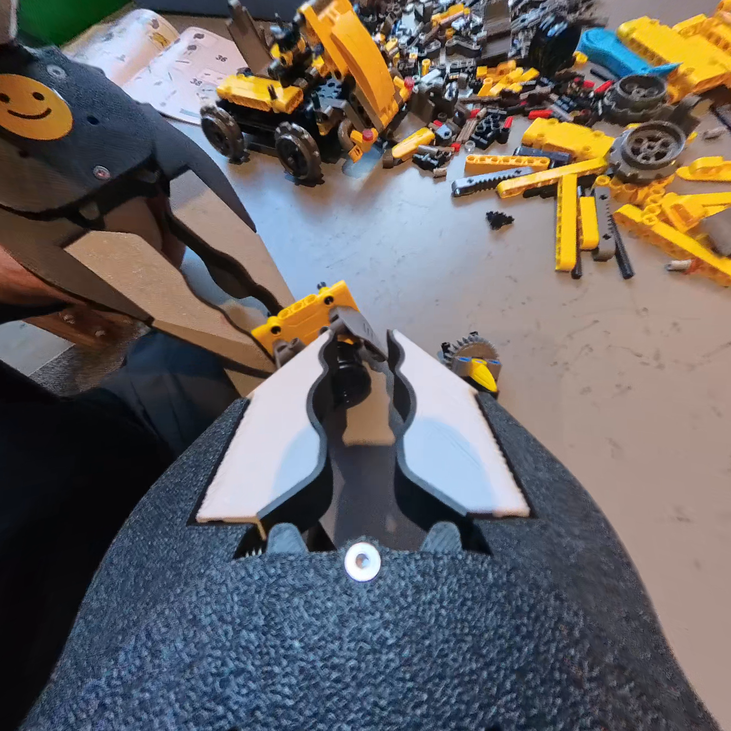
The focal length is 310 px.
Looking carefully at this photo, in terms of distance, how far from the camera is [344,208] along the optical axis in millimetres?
233

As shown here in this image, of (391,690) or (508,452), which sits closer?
(391,690)

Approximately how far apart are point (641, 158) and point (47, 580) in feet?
1.310

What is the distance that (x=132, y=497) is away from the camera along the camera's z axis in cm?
20.9

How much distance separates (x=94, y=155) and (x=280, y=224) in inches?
4.69

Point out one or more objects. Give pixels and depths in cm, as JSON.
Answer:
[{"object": "geared sub-assembly", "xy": [473, 366], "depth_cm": 14.9}]

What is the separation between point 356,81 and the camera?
0.690ft

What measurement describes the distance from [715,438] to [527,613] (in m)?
0.168

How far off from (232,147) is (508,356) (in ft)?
0.895

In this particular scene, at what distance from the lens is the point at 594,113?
0.228 meters

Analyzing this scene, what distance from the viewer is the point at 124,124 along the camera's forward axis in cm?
13.7

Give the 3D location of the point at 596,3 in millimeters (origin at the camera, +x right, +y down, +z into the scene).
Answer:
(214, -337, 285)

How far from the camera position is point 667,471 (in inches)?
5.49

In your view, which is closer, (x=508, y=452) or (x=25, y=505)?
(x=508, y=452)

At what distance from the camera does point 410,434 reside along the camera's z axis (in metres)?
0.082

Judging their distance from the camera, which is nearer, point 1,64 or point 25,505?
point 1,64

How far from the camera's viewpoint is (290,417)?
86mm

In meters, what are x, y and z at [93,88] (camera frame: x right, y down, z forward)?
(-0.117, -0.119, 0.132)
